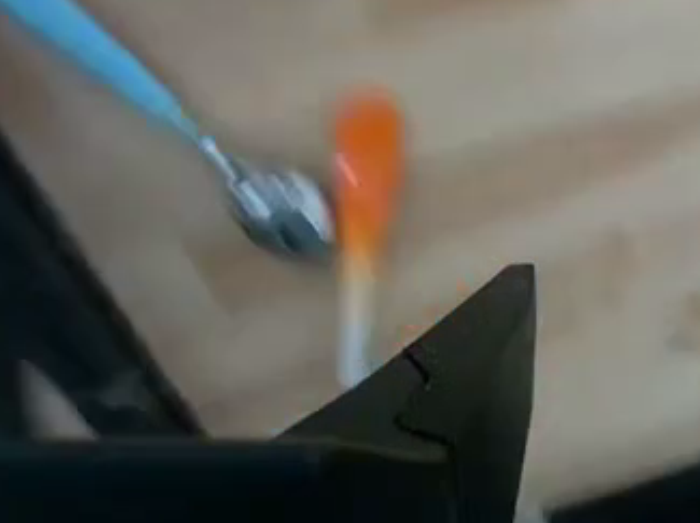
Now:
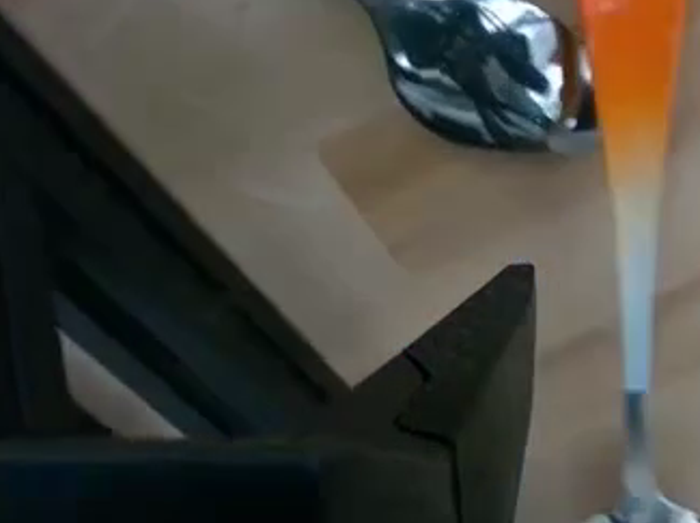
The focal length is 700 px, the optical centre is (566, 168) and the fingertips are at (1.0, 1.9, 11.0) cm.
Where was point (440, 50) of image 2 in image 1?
[263, 198]
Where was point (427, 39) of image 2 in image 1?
[257, 193]
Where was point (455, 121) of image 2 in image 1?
[268, 234]
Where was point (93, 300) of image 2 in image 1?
[62, 345]
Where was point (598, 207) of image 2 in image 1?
[338, 286]
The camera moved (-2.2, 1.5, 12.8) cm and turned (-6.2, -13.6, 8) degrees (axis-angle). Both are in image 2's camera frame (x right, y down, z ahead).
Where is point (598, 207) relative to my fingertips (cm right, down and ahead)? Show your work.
In image 1: (338, 286)
Lens distortion: small
Without the rotation = (338, 286) rotated by (6.2, 13.6, -8) degrees = (525, 223)
Parallax in x = 525 − 598 = -73 px
Pixels from centre = 525 − 566 = -41 px
Depth = (focal length × move right − pixels from centre × move ahead) / parallax = (700 × (-2.2) − (-41) × 12.8) / (-73) = (-1540 − (-524.8)) / (-73) = -1015.2 / (-73) = 13.9 cm
Right of the camera = (x − centre x) × depth / focal length = (598 − 566) × 13.9 / 700 = 0.6 cm
Down from the camera = (y − centre y) × depth / focal length = (207 − 168) × 13.9 / 700 = 0.8 cm
Offset = (right, down, depth) − fingertips = (0.6, 0.8, 13.9) − (1.0, 1.9, 11.0) = (-0.4, -1.1, 2.9) cm
Between the fingers? no
